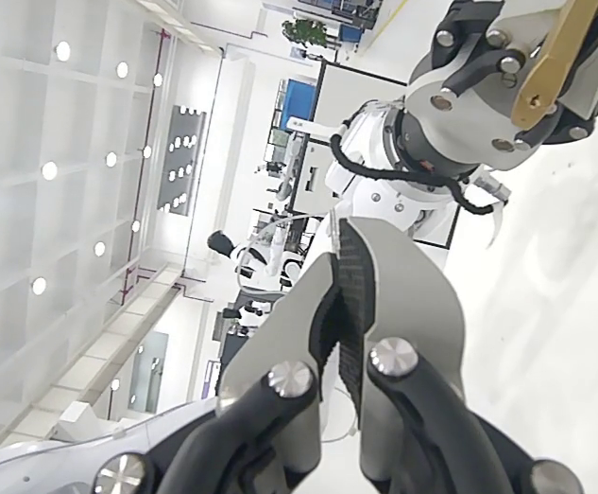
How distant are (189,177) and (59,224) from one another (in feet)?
6.31

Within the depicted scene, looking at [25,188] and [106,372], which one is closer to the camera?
[25,188]

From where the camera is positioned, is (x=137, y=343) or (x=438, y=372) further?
(x=137, y=343)

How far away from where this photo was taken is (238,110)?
635.5 centimetres

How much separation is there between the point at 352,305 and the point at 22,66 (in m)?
4.96

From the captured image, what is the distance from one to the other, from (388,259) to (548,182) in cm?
39.0

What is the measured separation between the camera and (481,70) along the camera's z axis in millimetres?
185

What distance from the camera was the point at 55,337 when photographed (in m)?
5.55

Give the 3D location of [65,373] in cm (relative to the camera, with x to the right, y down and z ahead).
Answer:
(-287.4, 158.7, 575.7)

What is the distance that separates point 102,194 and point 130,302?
1.59m

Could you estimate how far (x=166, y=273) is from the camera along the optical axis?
22.003 ft

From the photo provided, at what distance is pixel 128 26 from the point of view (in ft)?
18.64

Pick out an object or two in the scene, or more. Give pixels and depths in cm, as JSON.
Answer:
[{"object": "padlock", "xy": [565, 44], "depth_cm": 13.7}]

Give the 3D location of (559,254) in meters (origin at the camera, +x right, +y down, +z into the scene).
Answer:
(0.233, 0.006, 0.382)

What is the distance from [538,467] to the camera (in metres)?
0.07

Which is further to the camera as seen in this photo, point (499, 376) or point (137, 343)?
point (137, 343)

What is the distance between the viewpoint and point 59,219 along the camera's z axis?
5251 millimetres

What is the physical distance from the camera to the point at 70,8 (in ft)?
14.89
